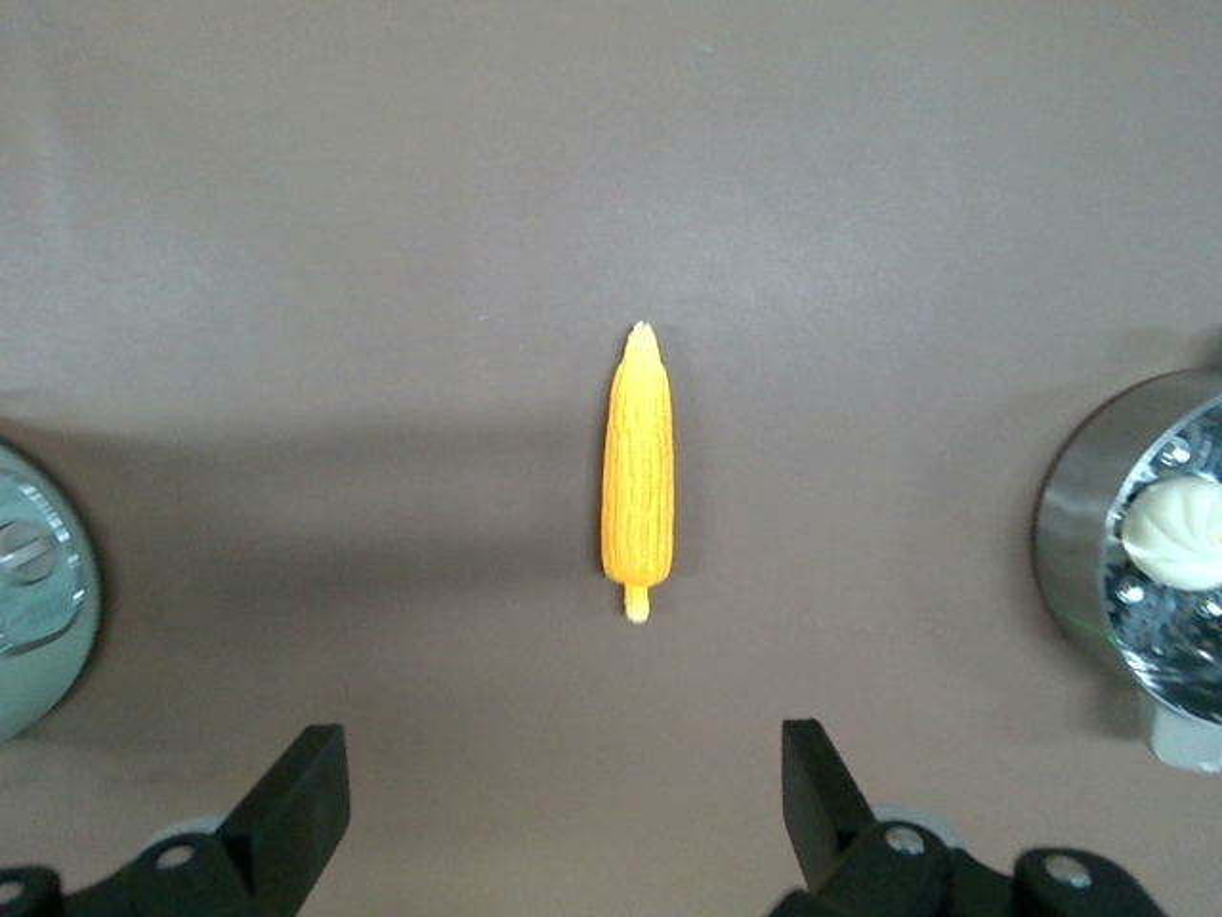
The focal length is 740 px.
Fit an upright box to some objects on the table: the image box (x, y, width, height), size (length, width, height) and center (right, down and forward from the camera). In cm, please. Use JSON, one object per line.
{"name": "yellow toy corn", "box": [601, 323, 73, 300], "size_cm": [20.5, 4.6, 4.0], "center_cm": [1.8, 1.3, 51.5]}

